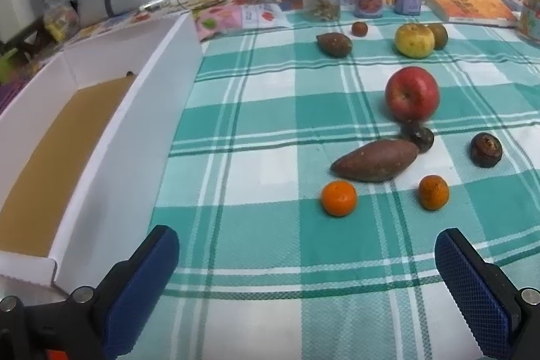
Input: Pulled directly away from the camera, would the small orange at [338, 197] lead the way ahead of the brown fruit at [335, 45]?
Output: no
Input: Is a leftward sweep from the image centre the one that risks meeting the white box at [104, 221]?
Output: yes
